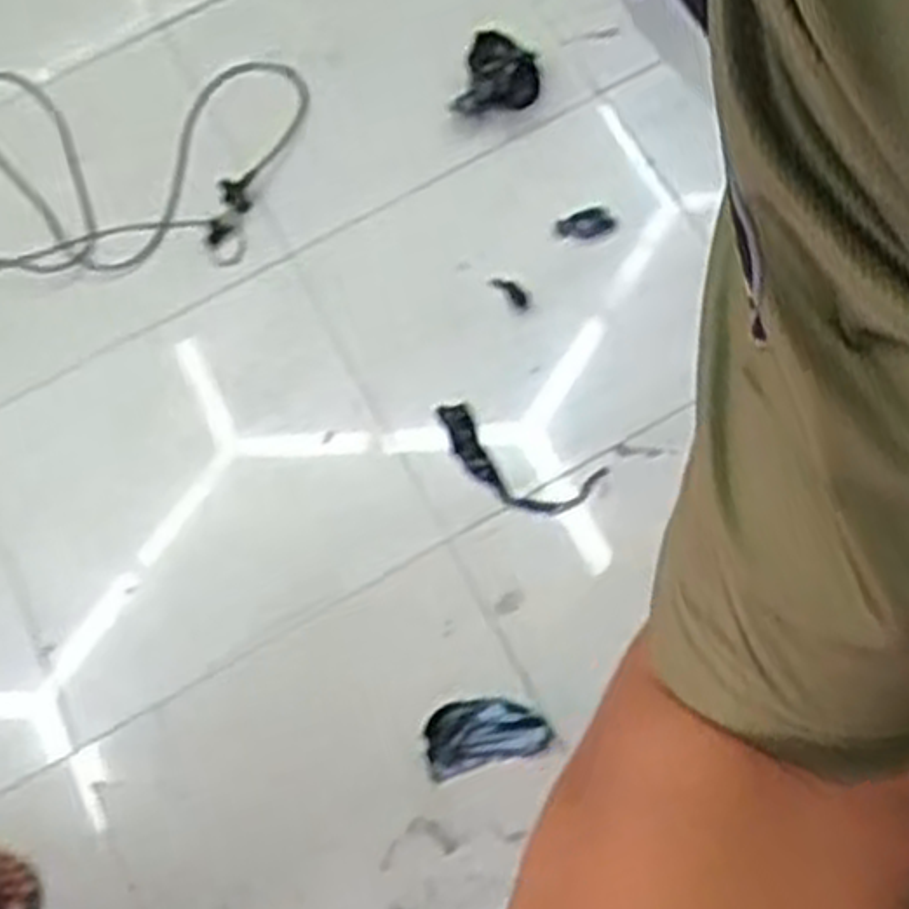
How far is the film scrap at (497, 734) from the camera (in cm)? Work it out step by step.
Edges: (424, 755), (548, 721)
Real size ≈ 18.0 cm
Size in the image = sqrt((548 - 424)^2 + (755 - 721)^2) = 129 px
Focal length ≈ 1340 px
Depth = focal length * real size / size in the image = 1340 * 18.0 / 129 = 187.0 cm
